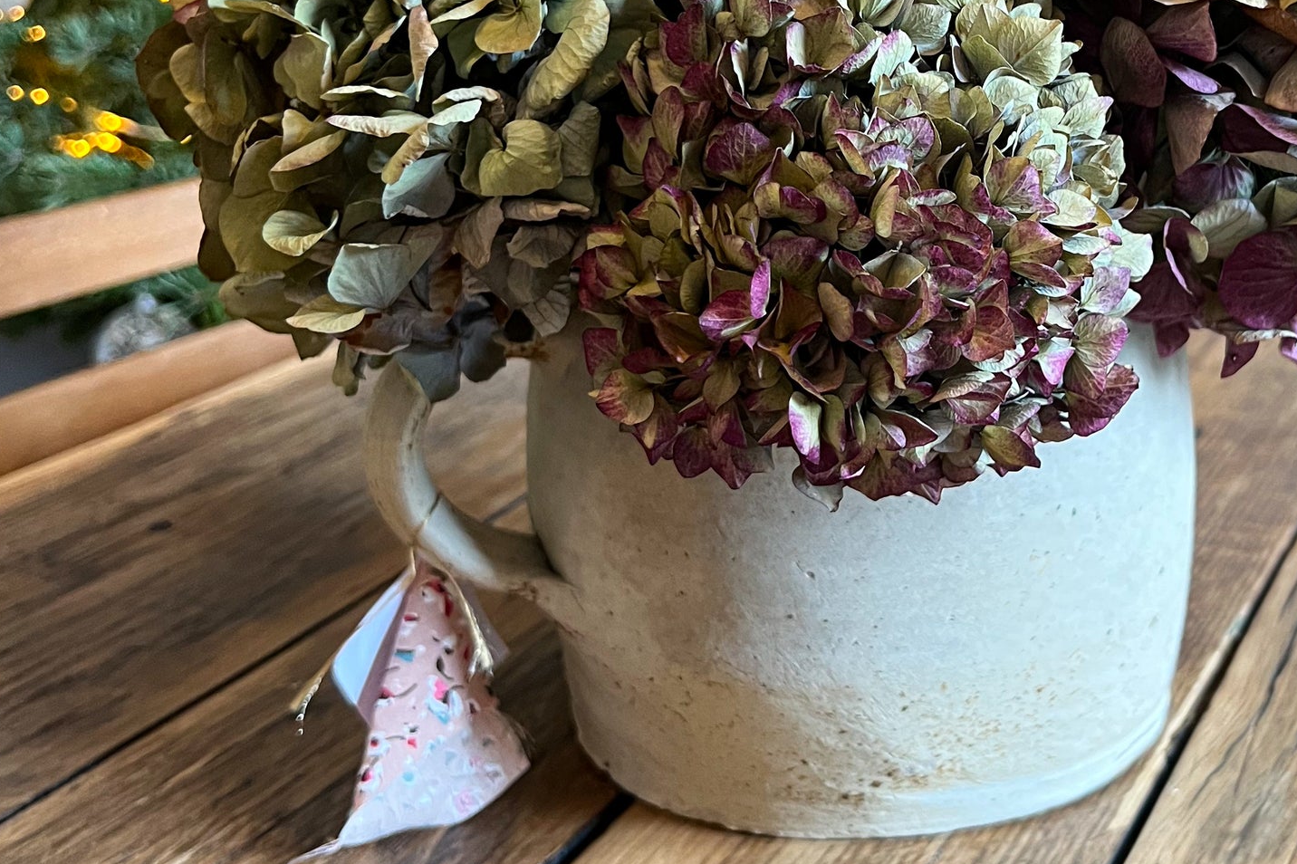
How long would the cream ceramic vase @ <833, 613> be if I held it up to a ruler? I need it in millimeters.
212
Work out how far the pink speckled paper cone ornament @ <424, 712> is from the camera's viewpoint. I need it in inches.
24.8
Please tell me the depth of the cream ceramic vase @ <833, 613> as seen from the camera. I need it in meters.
0.591
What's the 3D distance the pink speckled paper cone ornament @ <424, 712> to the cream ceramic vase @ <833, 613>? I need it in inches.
4.9
